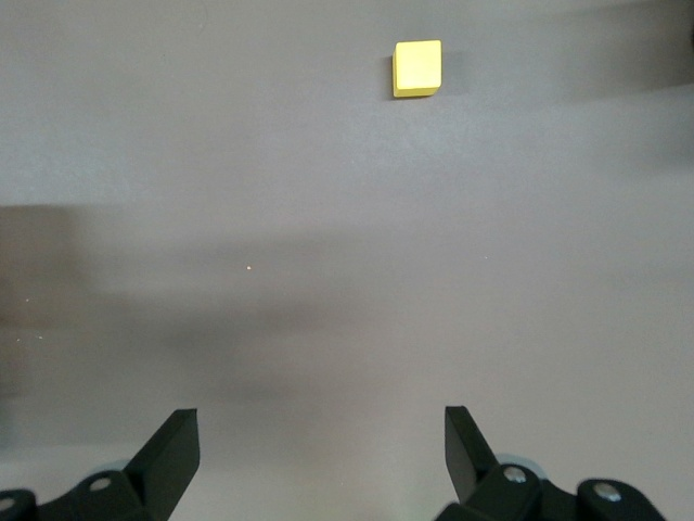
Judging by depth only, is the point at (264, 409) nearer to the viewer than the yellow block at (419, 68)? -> no
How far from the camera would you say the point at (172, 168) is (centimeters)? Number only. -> 53.3
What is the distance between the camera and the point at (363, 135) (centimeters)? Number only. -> 52.1
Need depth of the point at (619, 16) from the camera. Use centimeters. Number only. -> 48.9
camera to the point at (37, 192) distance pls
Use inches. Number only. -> 21.3
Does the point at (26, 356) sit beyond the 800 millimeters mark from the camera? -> no
